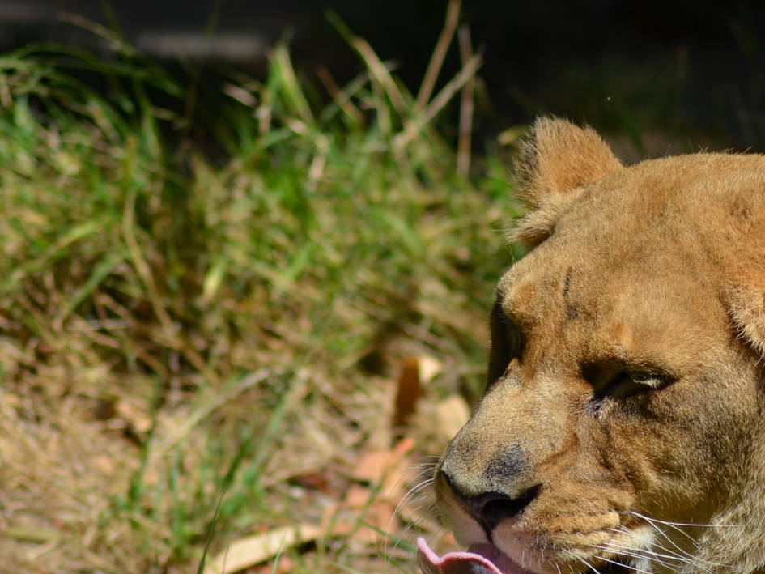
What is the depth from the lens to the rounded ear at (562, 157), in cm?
742.0
